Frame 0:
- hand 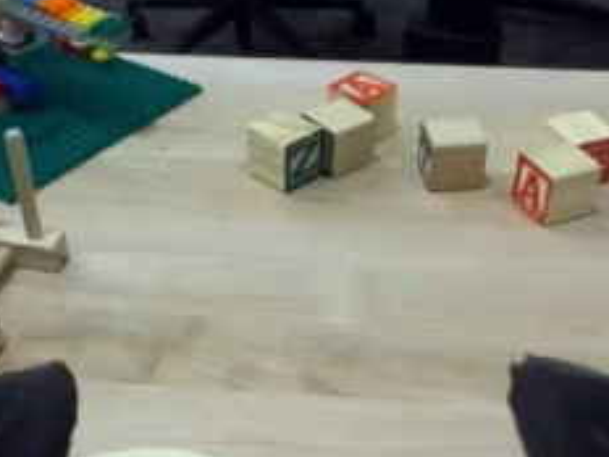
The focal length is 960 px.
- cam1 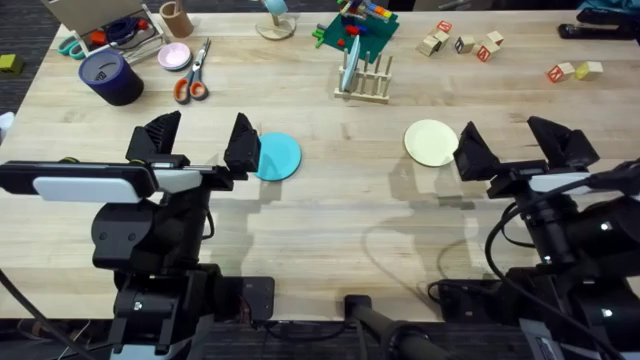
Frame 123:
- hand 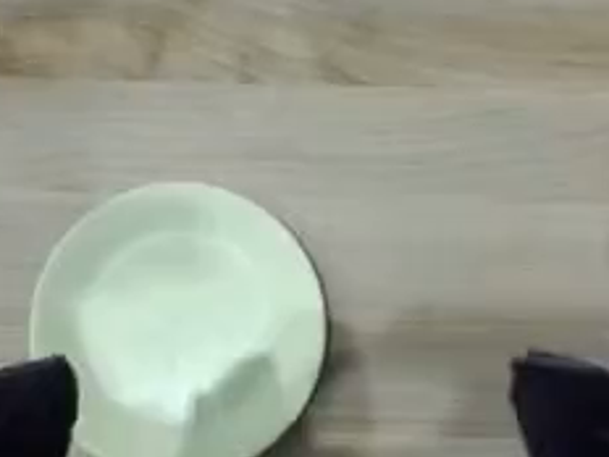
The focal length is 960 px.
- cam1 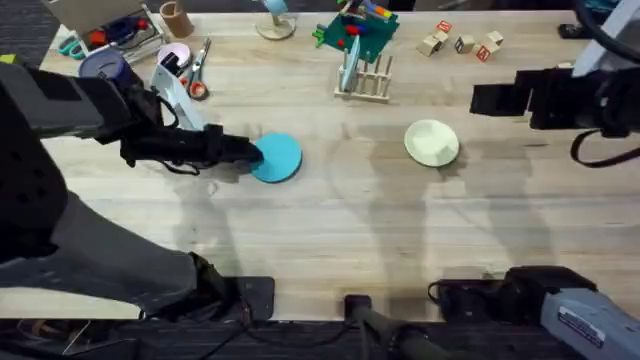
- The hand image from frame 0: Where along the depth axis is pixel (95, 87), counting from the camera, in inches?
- 23.9 inches
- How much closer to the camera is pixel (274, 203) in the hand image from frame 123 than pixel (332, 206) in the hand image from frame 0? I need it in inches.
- 5.1 inches
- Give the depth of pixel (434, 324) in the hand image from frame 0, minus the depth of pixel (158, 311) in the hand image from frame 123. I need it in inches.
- 2.5 inches
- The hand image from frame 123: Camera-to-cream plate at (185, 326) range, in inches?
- 14.5 inches
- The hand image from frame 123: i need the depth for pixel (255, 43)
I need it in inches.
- 15.5 inches
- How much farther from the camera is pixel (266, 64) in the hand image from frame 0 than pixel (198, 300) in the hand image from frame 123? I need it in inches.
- 11.0 inches
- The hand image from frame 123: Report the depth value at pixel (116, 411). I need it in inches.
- 14.3 inches
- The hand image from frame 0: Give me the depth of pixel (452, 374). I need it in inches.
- 16.1 inches
